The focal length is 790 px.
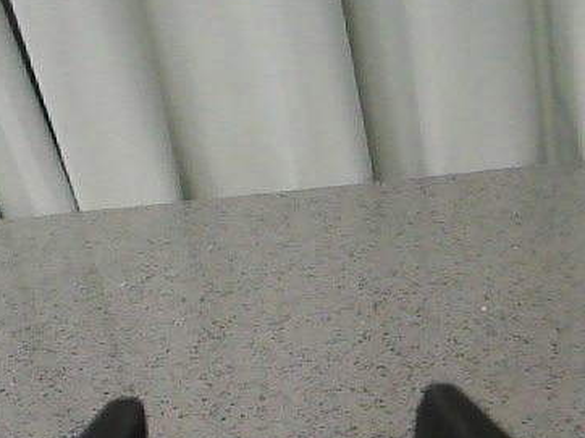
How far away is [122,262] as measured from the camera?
60.7cm

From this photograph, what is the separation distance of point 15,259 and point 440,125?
1.185 ft

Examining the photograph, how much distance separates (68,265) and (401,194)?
0.884 ft

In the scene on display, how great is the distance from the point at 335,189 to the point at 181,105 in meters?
0.150

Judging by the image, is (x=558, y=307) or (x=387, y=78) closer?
(x=558, y=307)

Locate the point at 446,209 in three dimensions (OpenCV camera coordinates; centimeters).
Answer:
(11.8, -0.7, 60.4)

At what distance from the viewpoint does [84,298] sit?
0.567 m

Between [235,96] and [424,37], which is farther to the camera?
[235,96]

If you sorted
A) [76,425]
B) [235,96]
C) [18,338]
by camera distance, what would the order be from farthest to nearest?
1. [235,96]
2. [18,338]
3. [76,425]

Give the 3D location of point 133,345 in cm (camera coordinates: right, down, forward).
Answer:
(-10.2, 8.0, 50.2)

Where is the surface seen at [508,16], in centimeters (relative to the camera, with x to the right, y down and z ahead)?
(16.4, -15.3, 60.8)

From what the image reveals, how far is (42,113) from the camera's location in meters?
0.675

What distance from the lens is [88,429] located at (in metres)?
0.102

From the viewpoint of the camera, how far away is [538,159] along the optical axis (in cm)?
66.1

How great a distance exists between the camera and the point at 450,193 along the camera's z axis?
625mm

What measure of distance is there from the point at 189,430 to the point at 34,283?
0.234 metres

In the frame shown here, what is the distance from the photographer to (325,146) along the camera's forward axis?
2.153 feet

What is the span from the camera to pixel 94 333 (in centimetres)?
52.1

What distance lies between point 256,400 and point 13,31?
38.9 centimetres

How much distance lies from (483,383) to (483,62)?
0.962 feet

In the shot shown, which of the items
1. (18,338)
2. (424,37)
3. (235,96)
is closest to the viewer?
(18,338)

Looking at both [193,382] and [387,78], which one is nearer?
[193,382]

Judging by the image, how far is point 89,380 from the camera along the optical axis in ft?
1.561
